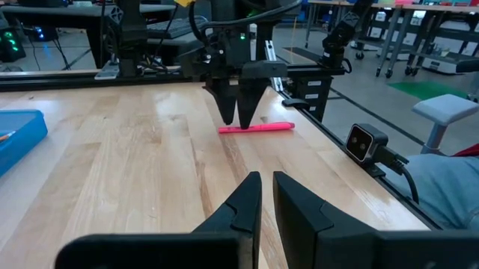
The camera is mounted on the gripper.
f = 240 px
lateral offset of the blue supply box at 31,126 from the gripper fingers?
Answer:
left 12.9 in
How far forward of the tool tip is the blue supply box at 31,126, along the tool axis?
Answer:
roughly 9.7 in
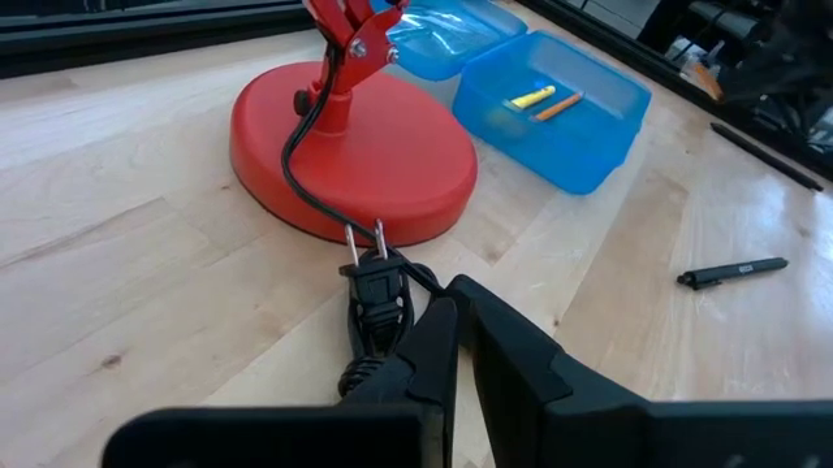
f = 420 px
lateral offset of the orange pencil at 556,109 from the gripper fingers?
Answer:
right 4.7 in
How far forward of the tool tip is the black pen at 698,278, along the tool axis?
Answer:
roughly 6.5 in
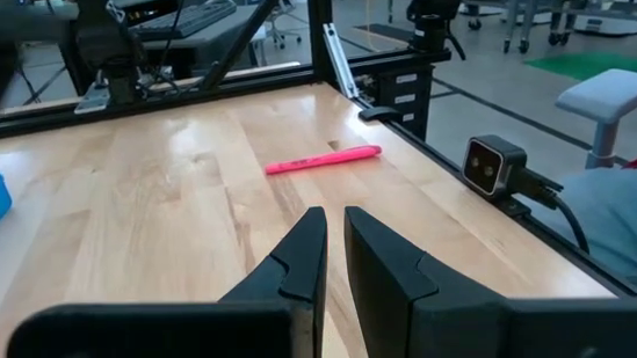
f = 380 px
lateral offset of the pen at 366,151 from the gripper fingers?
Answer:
right 2.9 in
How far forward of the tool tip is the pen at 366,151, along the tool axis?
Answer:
roughly 12.8 in
